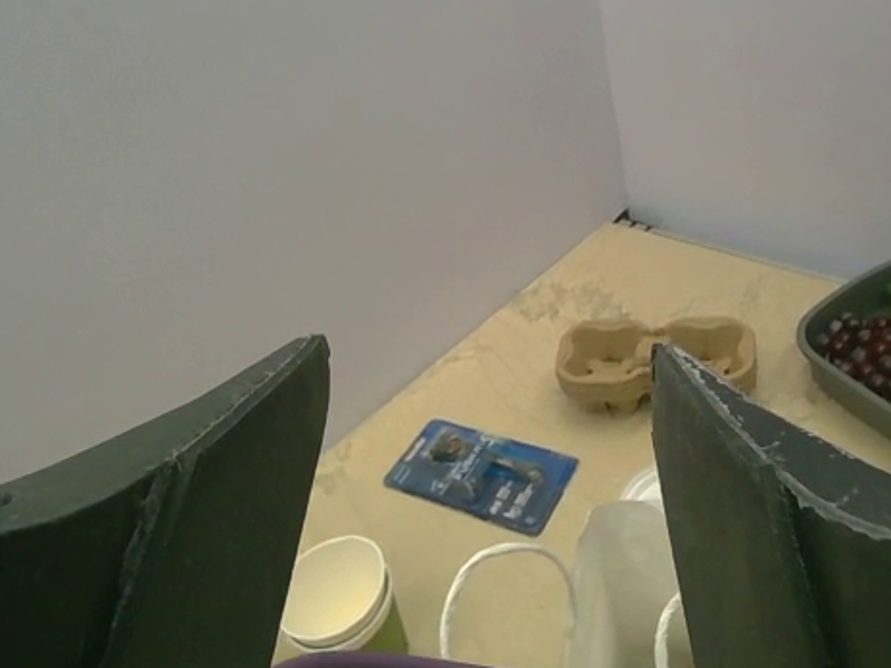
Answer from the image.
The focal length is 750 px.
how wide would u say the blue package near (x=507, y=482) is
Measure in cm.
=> 8.7 cm
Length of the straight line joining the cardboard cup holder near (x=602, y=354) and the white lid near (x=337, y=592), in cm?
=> 40.3 cm
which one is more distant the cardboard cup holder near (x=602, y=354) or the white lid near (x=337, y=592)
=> The cardboard cup holder
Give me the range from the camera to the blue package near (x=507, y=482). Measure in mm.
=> 787 mm
